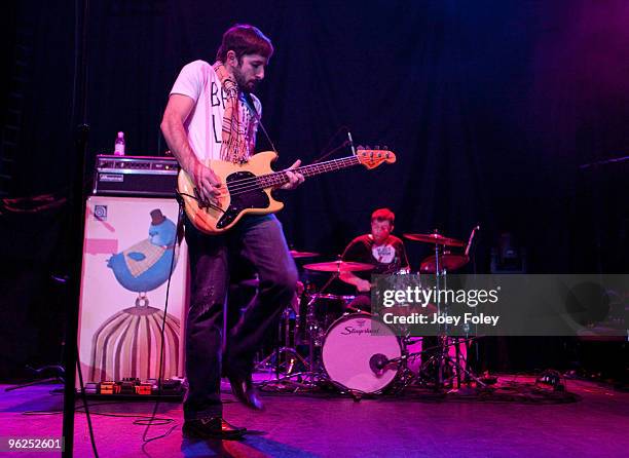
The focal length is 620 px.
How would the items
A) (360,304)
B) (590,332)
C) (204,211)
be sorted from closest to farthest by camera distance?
1. (204,211)
2. (360,304)
3. (590,332)

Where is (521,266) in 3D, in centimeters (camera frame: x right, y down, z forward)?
(245, 44, 733)

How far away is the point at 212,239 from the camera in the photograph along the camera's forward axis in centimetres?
307

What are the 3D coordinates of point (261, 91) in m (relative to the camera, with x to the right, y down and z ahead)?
(-0.63, -1.64, 7.40)

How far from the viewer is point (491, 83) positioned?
25.0 feet

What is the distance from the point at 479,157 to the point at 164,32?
13.3ft

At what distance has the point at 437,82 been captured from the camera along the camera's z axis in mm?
7508

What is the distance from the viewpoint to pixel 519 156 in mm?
7570

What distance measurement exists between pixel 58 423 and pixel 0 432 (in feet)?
1.12

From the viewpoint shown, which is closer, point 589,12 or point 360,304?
point 360,304

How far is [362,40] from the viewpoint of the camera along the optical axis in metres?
7.55

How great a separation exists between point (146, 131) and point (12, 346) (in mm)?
2774

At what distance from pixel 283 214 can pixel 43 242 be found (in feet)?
8.68

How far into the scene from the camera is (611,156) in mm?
7488

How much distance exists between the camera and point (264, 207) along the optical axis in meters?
3.09

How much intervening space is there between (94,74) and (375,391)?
4.86 m

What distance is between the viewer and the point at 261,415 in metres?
3.93

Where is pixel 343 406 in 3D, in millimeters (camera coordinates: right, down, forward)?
(217, 1315, 4598)

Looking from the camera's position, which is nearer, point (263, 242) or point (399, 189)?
point (263, 242)

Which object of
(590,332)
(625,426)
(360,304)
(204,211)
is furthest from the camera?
(590,332)

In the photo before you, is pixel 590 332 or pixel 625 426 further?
pixel 590 332

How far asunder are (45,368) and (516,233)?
540 centimetres

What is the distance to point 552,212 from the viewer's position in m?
7.55
